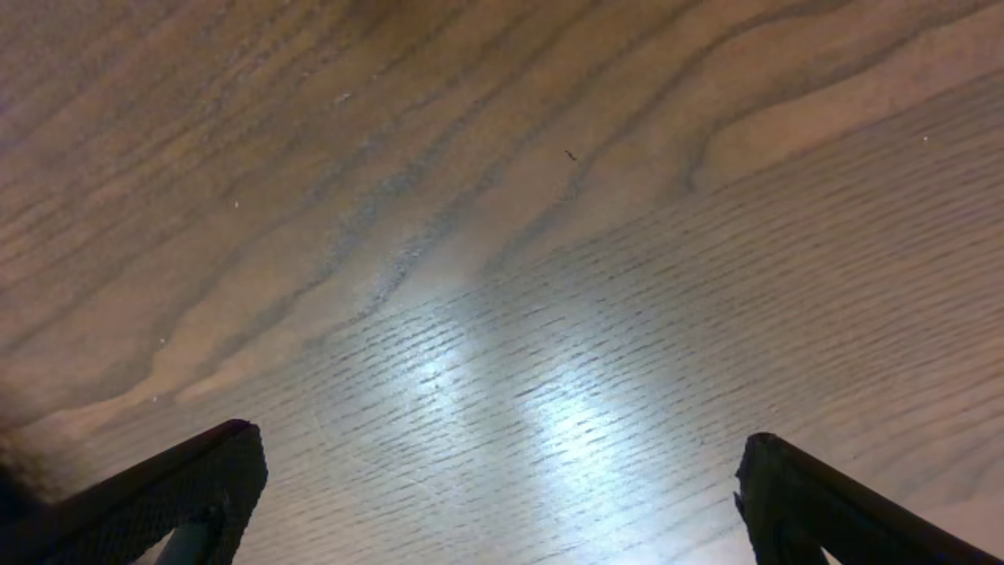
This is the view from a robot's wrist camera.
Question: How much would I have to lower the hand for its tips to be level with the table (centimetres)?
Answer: 9.9 cm

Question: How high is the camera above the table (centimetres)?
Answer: 17.3 cm

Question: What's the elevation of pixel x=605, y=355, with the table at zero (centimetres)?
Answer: 0.0 cm

